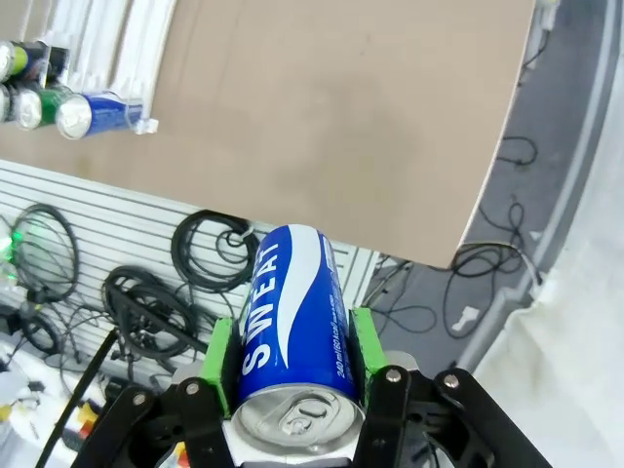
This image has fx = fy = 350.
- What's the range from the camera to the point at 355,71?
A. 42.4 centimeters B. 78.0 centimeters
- A. 42.4 centimeters
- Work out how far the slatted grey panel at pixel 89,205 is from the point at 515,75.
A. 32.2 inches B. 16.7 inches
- A. 32.2 inches
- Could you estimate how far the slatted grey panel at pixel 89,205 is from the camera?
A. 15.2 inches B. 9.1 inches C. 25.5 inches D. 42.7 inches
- C. 25.5 inches
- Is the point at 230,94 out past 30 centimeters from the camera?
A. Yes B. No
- A. Yes
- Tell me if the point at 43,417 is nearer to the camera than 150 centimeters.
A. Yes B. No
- A. Yes
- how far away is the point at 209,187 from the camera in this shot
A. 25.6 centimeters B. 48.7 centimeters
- B. 48.7 centimeters
